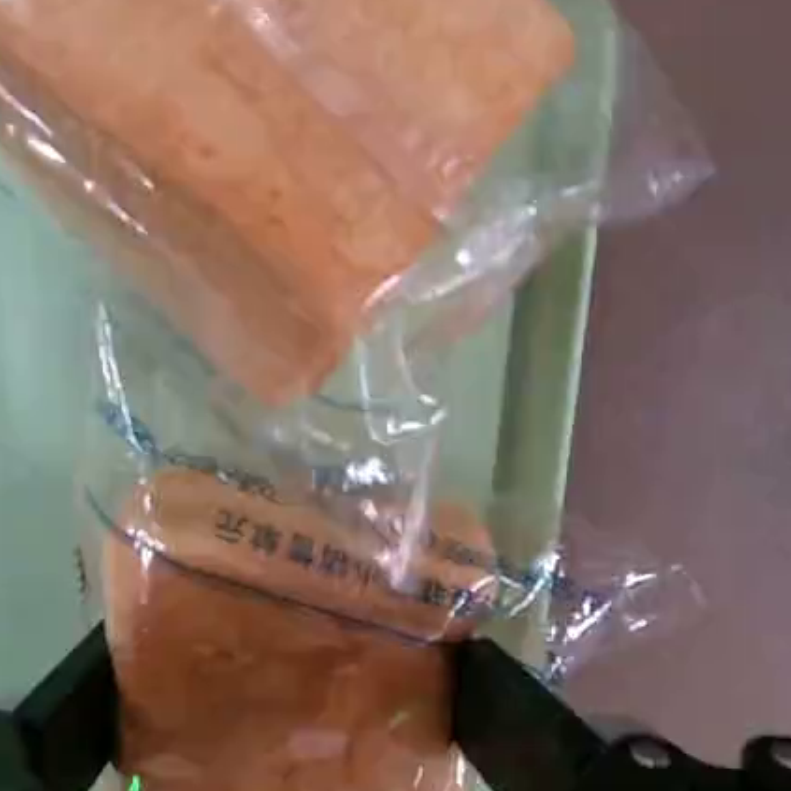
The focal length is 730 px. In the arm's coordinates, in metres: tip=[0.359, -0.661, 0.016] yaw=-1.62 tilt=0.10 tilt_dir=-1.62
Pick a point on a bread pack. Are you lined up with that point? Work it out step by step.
Bread pack: at (288, 696)
Going straight down, the gripper lands at: (307, 640)
Offset right in the picture ≈ -0.004 m
Offset up in the picture ≈ 0.008 m (measured in the arm's xy plane; from this camera angle, the point appears below the landing spot)
Picture right, in the arm's axes = (cos(yaw), sin(yaw)) = (cos(-1.62), sin(-1.62)) = (-0.049, -0.999)
Picture up, in the arm's axes = (-sin(yaw), cos(yaw)) = (0.999, -0.049)
Move = offset right × picture right + offset up × picture up = -0.004 × (-0.049, -0.999) + 0.008 × (0.999, -0.049) = (0.008, 0.004) m
Goal = tip + move = (0.359, -0.661) + (0.008, 0.004) = (0.367, -0.657) m
Length of the move = √(0.008² + 0.004²) = 0.009 m
Lined up (within 0.02 m)? 0.009 < 0.02, so yes
